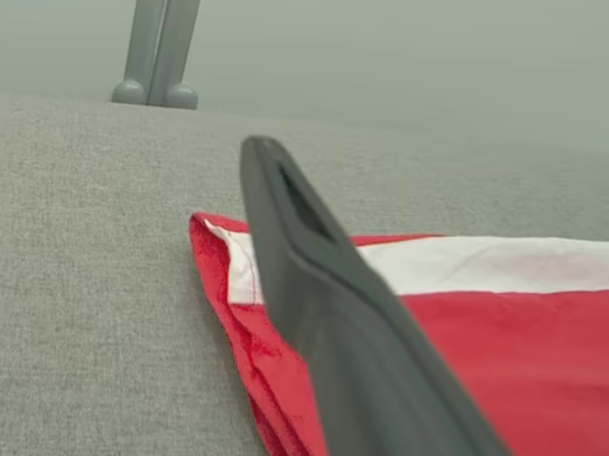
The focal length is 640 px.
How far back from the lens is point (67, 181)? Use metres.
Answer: Its depth is about 0.317 metres.
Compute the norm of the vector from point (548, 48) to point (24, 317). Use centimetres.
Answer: My estimate is 83.7 centimetres.
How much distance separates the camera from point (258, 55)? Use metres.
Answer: Somewhere near 0.773 metres.
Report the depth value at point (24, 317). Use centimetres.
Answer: Roughly 23.9 centimetres from the viewpoint.
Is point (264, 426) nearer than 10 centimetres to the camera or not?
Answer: No.
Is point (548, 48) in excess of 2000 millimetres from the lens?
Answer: No.
